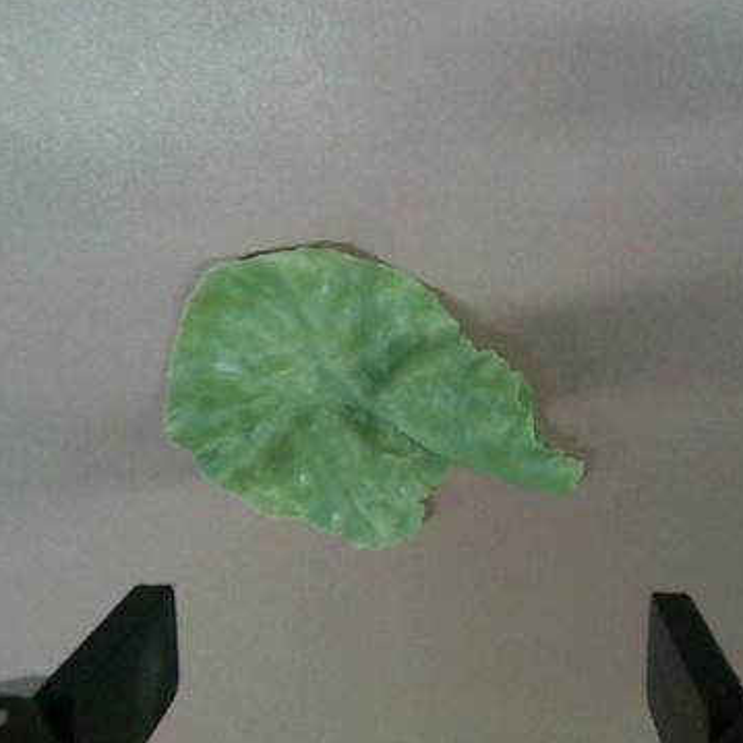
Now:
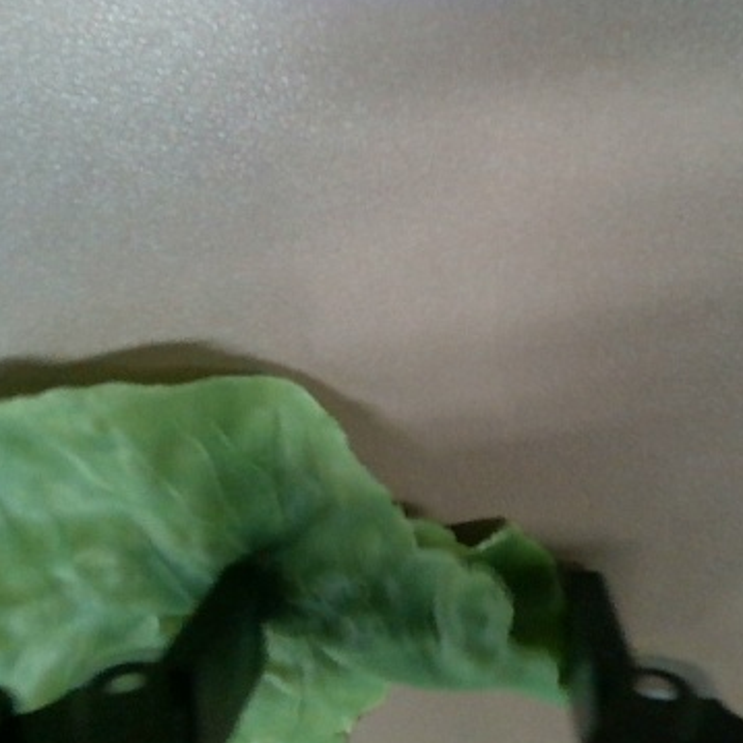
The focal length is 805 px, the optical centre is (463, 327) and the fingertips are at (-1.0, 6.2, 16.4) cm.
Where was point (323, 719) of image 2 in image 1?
[414, 488]
